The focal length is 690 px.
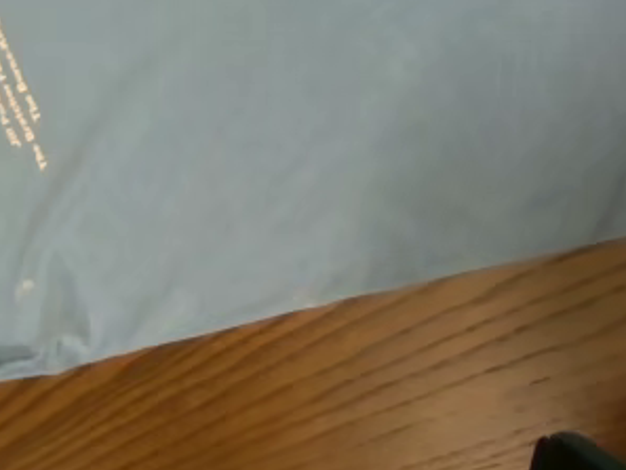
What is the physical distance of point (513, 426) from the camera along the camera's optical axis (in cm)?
28.3

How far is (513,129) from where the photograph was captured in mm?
251

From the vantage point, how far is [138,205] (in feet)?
0.97

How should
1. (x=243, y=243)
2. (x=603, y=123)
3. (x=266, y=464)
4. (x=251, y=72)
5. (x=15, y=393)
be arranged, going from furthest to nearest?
(x=15, y=393) → (x=266, y=464) → (x=243, y=243) → (x=251, y=72) → (x=603, y=123)

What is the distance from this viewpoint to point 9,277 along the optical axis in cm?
32.6

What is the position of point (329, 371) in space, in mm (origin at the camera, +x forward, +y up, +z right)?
(297, -58, 6)

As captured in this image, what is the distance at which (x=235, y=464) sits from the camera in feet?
1.06

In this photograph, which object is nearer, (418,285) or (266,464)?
(418,285)

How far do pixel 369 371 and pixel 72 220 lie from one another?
15.0 centimetres

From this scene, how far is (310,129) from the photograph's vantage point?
0.27 meters

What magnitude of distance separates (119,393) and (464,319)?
16.9 centimetres

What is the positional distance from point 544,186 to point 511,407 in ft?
0.29

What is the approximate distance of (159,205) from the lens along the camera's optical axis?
0.965ft

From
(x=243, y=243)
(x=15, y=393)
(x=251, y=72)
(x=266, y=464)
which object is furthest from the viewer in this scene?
(x=15, y=393)

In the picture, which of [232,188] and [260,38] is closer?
[260,38]

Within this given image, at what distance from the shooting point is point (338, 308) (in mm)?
287

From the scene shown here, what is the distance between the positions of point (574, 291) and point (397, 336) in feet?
0.22

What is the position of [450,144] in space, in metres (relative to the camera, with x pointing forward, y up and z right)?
(0.257, 0.033, 0.049)

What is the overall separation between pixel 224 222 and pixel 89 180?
67 mm

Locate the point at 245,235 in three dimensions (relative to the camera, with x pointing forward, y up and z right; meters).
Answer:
(0.288, 0.000, -0.029)

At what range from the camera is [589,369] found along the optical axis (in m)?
0.27

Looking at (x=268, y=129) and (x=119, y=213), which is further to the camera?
(x=119, y=213)
